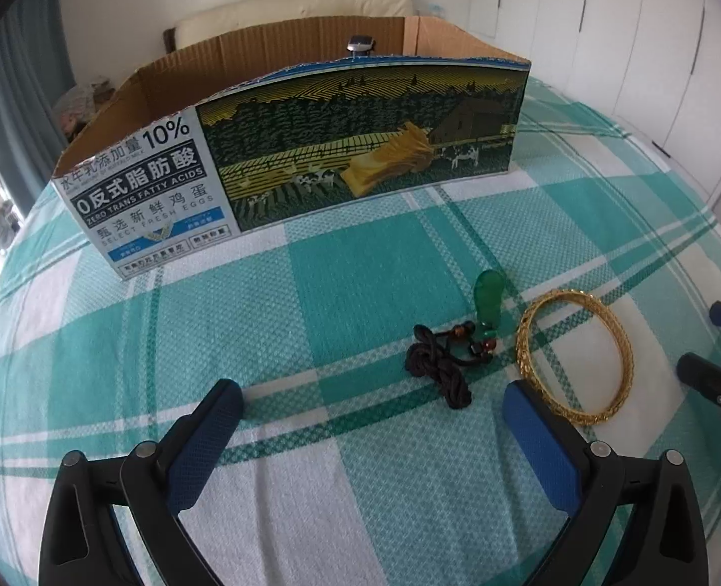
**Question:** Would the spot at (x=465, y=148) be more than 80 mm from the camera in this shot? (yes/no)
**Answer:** yes

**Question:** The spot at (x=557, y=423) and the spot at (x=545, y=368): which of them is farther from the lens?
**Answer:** the spot at (x=545, y=368)

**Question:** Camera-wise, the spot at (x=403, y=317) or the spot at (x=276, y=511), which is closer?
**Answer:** the spot at (x=276, y=511)

